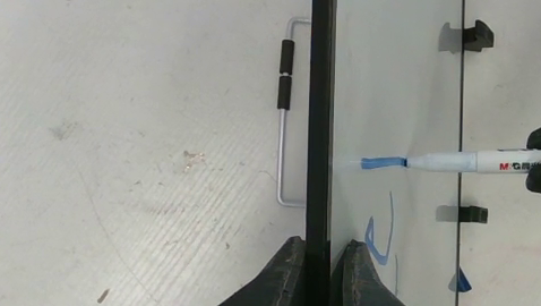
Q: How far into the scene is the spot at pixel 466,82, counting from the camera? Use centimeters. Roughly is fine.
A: About 41 cm.
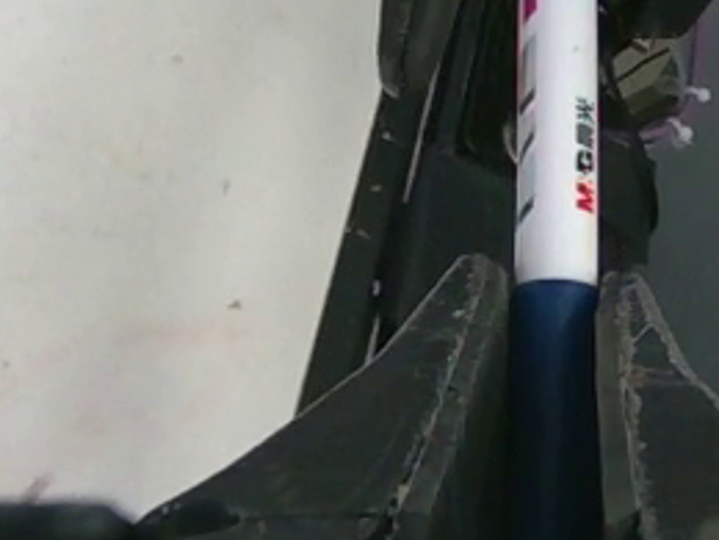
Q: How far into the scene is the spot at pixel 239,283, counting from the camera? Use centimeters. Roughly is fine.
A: About 51 cm.
